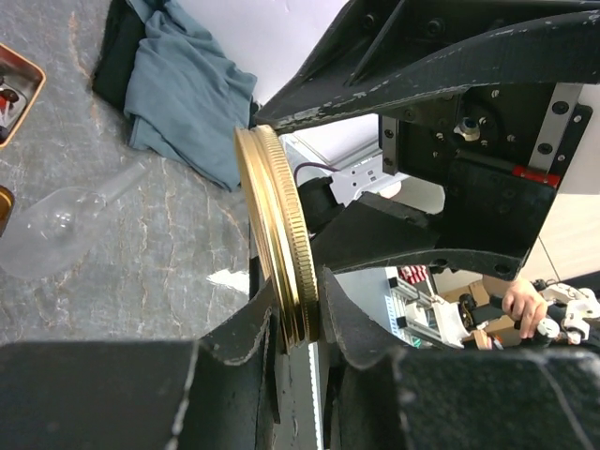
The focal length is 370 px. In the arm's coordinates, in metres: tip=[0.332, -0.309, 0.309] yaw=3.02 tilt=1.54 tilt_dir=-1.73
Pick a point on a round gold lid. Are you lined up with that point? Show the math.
Round gold lid: at (277, 224)
Going straight down, the gripper lands at: (35, 391)
Offset right in the picture: about -0.042 m (as if seen from straight overhead; perspective puts the point's pixel right of the landing spot)
Offset up in the picture: about -0.015 m (as if seen from straight overhead; perspective puts the point's pixel above the landing spot)
Picture right, in the arm's axes = (cos(yaw), sin(yaw)) = (cos(3.02), sin(3.02)) = (-0.993, 0.121)
Picture up, in the arm's axes = (-sin(yaw), cos(yaw)) = (-0.121, -0.993)
Move = offset right * picture right + offset up * picture up = -0.042 * (-0.993, 0.121) + (-0.015) * (-0.121, -0.993) = (0.044, 0.010) m
Target = tip + move = (0.332, -0.309) + (0.044, 0.010) = (0.376, -0.299) m
Distance to move = sqrt(0.044^2 + 0.010^2) = 0.045 m
Lined up (within 0.02 m)? 0.045 >= 0.02, so no
